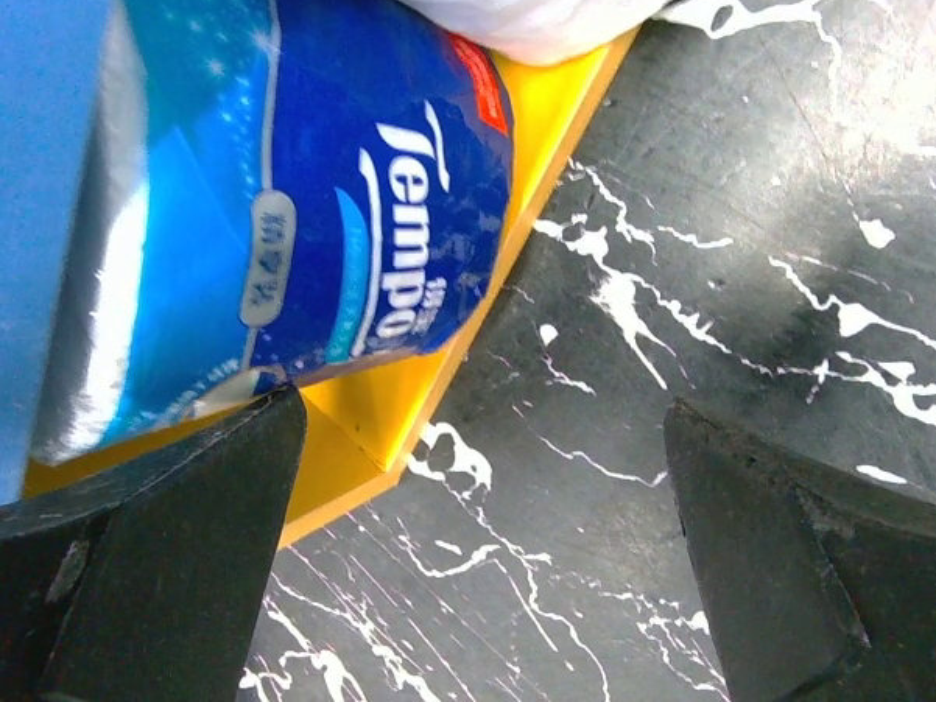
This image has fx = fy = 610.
The forward distance from the fingertips along the tool axis to the plastic-wrapped white roll @ column 541, row 10 is 5cm.
To bring the tool in line with the plastic-wrapped white roll @ column 541, row 10, nudge it right.
